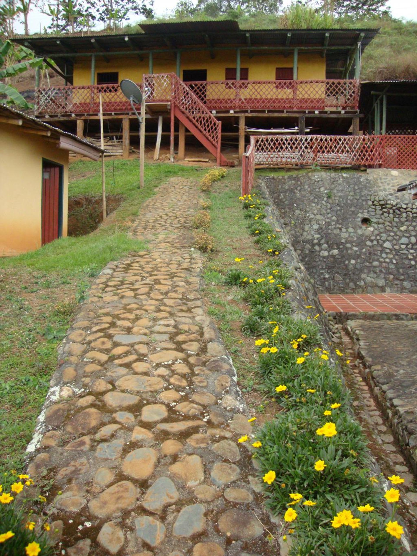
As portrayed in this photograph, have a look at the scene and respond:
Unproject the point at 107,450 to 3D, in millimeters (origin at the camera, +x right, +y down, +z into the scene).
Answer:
(-665, 1136, 2797)

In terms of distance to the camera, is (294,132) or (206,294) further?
(294,132)

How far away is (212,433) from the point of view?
3.00 meters

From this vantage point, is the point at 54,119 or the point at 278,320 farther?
the point at 54,119

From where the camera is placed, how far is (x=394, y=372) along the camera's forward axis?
18.7 ft

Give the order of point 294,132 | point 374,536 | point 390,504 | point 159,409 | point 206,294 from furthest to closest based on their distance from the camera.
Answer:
point 294,132
point 206,294
point 159,409
point 390,504
point 374,536

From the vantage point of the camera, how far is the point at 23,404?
128 inches

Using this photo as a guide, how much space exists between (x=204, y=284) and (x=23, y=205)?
17.4 ft

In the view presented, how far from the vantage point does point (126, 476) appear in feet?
8.51

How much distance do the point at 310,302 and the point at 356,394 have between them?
4.45 ft

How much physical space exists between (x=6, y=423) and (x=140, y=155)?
1058cm

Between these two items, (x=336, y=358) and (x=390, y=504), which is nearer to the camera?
(x=390, y=504)

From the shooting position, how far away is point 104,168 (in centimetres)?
1384

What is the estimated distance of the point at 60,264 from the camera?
6605 mm

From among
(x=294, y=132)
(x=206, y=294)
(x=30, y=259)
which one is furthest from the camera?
(x=294, y=132)

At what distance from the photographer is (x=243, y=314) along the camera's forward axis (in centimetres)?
491

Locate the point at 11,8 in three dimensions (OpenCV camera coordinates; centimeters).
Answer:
(-581, -794, 1251)

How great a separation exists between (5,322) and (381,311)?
24.1 ft

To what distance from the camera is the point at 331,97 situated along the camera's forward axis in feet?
54.5

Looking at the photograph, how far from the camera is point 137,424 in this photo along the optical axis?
3.04m

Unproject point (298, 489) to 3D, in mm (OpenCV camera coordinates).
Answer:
(520, 1214, 2439)

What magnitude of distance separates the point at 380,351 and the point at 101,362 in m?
4.46

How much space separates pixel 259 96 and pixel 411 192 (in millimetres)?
12716
